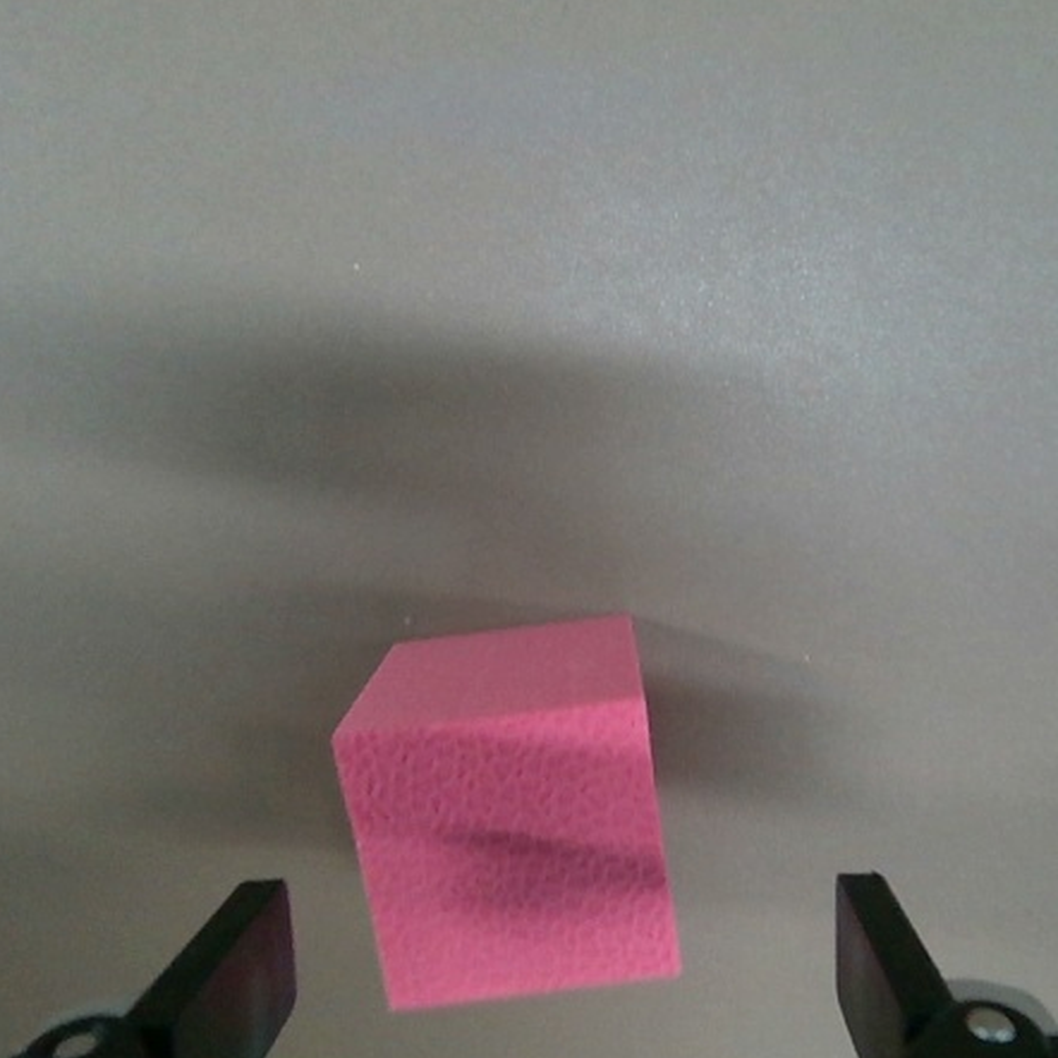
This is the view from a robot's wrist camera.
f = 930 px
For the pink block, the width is 58 mm.
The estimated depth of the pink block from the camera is 174 mm.
